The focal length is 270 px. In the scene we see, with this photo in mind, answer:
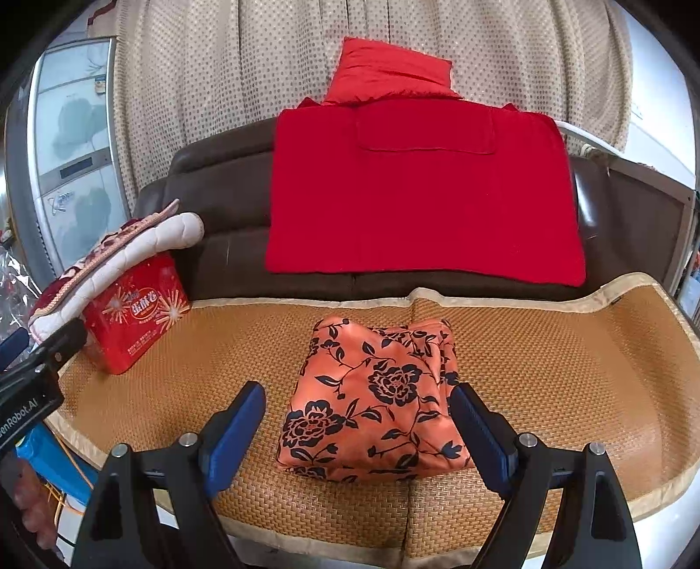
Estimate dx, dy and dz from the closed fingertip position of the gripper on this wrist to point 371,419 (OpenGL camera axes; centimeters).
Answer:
(1.7, -8.1, -14.2)

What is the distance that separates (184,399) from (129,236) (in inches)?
14.46

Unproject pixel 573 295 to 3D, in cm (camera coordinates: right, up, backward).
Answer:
(59.6, 3.7, -55.4)

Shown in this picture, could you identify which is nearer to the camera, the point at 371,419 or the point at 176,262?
the point at 371,419

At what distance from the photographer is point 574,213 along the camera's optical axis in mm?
548

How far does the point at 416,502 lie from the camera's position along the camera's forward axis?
244 millimetres

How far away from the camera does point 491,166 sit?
1.846 feet

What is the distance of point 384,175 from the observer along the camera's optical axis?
0.61 m

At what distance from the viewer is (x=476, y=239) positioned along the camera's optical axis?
581 millimetres

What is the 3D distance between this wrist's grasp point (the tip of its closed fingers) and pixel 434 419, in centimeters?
16.8

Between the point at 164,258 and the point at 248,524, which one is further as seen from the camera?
the point at 164,258

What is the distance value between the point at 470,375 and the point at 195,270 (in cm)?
72.4

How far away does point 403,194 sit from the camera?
0.60 meters

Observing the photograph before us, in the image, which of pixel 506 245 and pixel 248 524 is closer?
pixel 248 524

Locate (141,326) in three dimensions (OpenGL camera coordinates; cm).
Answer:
(-49.3, -4.1, -47.8)

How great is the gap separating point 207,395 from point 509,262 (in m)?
0.70

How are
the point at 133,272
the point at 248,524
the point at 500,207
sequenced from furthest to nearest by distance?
the point at 500,207 > the point at 133,272 > the point at 248,524

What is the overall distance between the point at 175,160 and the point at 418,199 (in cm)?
86.2

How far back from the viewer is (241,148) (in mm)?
673

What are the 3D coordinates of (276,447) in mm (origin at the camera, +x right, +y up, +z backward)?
(-106, -189, -322)

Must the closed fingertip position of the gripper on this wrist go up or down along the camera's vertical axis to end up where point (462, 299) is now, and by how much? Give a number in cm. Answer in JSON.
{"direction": "up", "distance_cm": 5.8}

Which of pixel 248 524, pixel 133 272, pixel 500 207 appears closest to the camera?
pixel 248 524

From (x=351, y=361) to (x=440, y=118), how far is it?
66.5cm

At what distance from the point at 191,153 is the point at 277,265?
57.7 centimetres

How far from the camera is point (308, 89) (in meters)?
0.70

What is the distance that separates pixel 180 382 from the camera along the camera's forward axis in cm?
40.7

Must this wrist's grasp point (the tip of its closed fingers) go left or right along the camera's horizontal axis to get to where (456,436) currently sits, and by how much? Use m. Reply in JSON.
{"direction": "right", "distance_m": 0.102}
